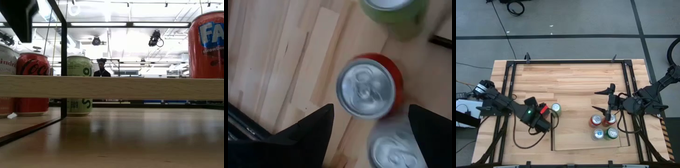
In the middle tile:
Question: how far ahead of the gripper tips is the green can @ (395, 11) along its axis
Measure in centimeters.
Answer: 4.2 cm

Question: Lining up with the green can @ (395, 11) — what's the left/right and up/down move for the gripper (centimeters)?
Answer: Right: 2.0 cm / up: 7.0 cm

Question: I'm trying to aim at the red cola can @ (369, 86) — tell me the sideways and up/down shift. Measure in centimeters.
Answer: Left: 0.0 cm / up: 0.7 cm

